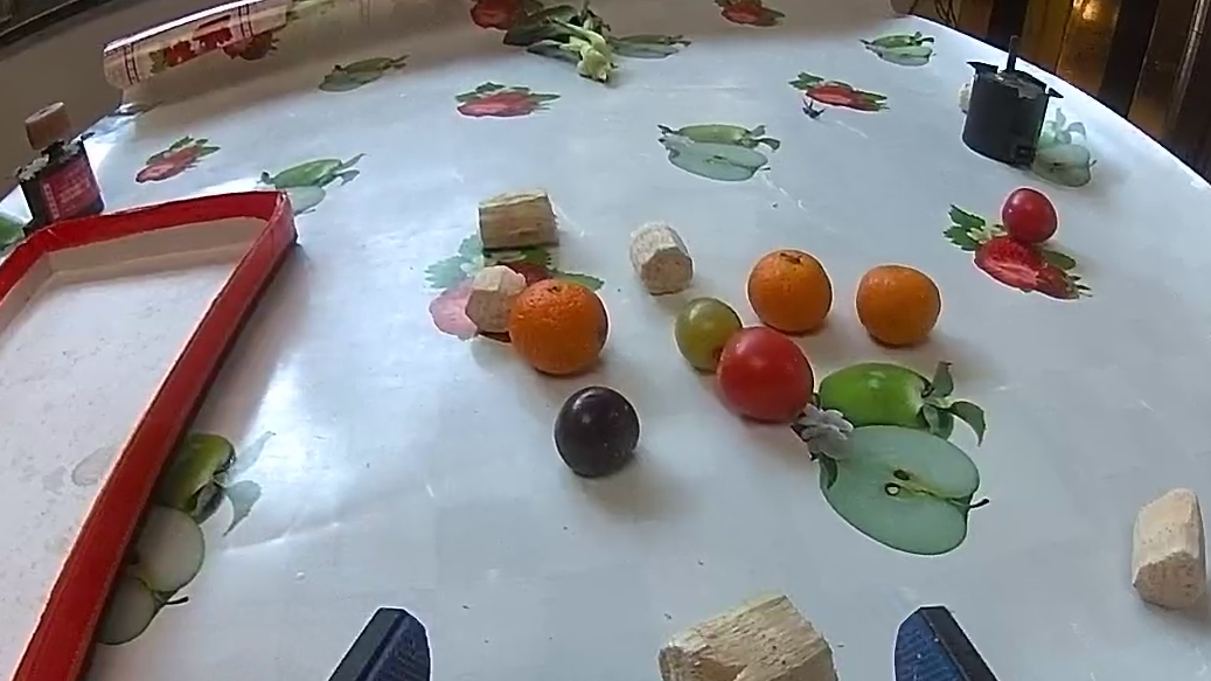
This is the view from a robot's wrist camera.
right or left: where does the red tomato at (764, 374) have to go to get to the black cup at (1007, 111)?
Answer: right
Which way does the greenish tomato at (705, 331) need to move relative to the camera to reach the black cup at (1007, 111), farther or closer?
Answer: farther
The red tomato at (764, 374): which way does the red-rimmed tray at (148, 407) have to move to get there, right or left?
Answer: right
